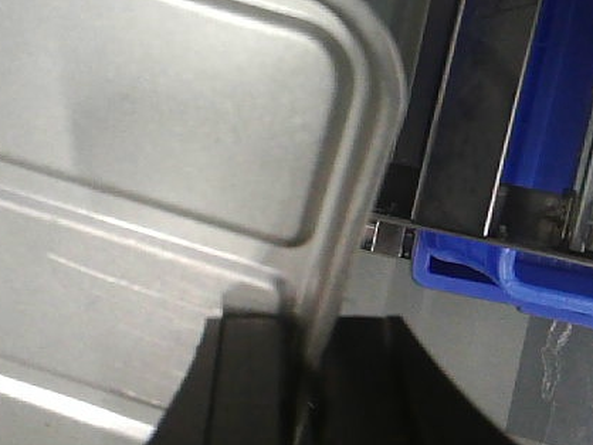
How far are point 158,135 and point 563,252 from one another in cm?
25.8

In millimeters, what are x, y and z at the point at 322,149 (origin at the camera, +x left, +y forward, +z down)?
(-4, 115, -12)

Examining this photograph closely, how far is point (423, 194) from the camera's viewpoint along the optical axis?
0.336 m

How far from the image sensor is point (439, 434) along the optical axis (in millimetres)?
79

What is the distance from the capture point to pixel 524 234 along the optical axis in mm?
331

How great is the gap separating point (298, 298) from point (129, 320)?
0.115 ft

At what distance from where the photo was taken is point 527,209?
333mm

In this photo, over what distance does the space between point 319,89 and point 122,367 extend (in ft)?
0.214

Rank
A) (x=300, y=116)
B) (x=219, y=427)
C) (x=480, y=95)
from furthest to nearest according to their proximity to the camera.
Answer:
1. (x=480, y=95)
2. (x=300, y=116)
3. (x=219, y=427)

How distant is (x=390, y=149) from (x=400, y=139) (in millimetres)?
237

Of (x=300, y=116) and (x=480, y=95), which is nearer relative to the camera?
(x=300, y=116)

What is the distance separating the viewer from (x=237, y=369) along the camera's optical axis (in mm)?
96

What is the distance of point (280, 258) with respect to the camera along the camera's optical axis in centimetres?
11.8

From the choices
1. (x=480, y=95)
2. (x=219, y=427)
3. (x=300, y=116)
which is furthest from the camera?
(x=480, y=95)

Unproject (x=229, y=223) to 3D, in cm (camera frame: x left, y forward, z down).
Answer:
(1.2, 12.1, 0.0)

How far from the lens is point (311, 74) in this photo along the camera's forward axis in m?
0.111

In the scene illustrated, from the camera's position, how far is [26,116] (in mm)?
123

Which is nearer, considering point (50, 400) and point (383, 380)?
point (383, 380)

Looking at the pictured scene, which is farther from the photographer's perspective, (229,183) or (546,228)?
(546,228)

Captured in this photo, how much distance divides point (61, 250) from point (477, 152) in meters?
0.229

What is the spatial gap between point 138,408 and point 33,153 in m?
0.052

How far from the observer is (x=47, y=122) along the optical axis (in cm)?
12.2

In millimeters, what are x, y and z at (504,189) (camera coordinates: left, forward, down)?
(-96, 325, -16)
